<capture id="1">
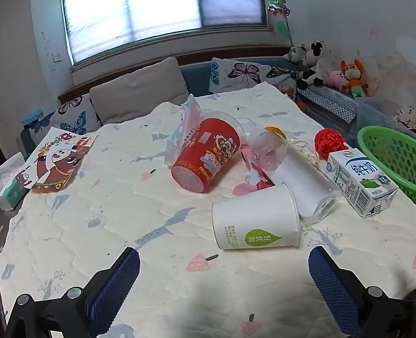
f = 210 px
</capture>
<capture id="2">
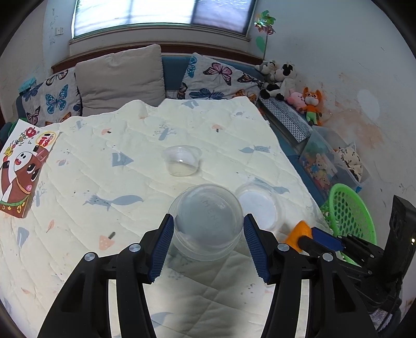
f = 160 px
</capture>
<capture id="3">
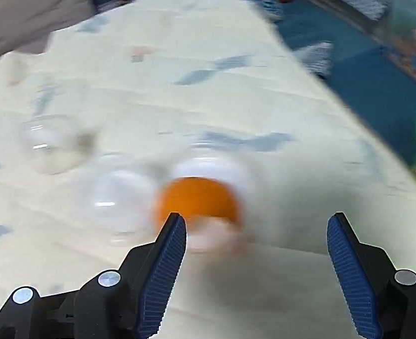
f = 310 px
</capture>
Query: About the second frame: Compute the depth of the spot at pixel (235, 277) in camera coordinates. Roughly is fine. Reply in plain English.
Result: The spot at pixel (235, 277) has a depth from the camera of 18 centimeters.
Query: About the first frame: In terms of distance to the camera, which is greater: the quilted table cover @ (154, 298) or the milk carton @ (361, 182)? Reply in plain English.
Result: Given the quilted table cover @ (154, 298) and the milk carton @ (361, 182), the farther one from the lens is the milk carton.
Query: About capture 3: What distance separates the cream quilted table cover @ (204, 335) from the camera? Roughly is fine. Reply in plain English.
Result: Measured from the camera, the cream quilted table cover @ (204, 335) is 18 centimeters away.
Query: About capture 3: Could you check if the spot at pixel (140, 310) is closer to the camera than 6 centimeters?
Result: no
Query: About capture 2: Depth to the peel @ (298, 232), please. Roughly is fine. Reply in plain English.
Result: Looking through the camera, the peel @ (298, 232) is about 17 centimeters away.
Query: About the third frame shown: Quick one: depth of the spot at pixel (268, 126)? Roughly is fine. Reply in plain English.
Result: The camera is separated from the spot at pixel (268, 126) by 27 centimeters.
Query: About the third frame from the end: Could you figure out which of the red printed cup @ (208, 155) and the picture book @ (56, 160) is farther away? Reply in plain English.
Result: Comparing the picture book @ (56, 160) and the red printed cup @ (208, 155), the more distant object is the picture book.
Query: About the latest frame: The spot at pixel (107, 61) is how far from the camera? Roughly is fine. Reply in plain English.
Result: The scene depth at the spot at pixel (107, 61) is 36 centimeters.
